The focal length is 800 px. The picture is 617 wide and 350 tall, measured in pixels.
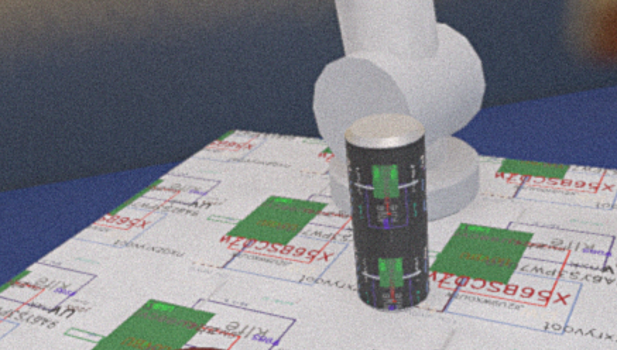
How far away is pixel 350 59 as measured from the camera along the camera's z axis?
2.128 ft

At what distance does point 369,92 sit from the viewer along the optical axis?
649 millimetres

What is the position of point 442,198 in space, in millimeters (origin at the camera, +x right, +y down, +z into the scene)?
(113, 20, 673)

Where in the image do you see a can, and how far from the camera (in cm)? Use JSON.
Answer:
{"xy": [388, 210], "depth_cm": 52.6}

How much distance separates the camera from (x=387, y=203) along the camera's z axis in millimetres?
524

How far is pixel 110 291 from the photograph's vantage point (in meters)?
0.630

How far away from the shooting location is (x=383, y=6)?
2.095 feet

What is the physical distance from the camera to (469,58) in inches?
27.29

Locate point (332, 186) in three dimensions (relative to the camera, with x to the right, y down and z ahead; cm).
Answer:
(2.2, 1.1, 71.9)

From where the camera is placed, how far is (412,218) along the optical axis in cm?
53.3

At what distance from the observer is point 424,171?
0.532 metres
